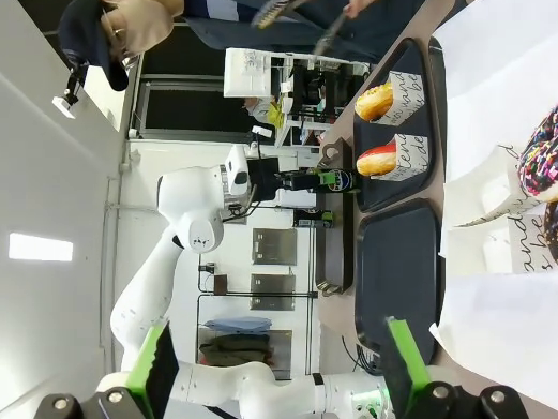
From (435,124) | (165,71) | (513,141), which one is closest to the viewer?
(513,141)

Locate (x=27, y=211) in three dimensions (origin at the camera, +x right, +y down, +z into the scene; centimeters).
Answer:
(-174.6, 0.4, 233.0)

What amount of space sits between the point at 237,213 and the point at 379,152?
27.7 cm

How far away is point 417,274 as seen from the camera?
1.742 feet

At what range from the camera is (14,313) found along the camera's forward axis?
7.010 ft

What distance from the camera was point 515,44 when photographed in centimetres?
31.8

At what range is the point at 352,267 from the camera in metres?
0.796

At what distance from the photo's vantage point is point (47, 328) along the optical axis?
257.4cm

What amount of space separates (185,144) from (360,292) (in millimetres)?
3671

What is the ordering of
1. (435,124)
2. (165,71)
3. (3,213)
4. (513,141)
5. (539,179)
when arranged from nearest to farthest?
(539,179) < (513,141) < (435,124) < (3,213) < (165,71)

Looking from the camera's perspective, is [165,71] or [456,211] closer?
[456,211]

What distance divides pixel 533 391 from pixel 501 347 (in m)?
0.062

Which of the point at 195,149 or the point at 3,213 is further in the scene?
the point at 195,149

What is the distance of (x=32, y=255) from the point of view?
7.884 feet

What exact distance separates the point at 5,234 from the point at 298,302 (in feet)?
9.689

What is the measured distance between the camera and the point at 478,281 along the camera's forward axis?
14.85 inches

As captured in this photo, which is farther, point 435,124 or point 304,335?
point 304,335

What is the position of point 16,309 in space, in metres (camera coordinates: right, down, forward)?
(-1.765, 0.665, 2.161)

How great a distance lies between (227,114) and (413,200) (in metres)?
3.812

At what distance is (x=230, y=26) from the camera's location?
67.7 cm

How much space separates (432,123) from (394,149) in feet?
0.216

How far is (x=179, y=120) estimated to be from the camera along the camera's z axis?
13.496 ft

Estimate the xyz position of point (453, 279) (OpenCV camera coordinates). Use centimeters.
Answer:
(20.3, 7.9, 41.8)
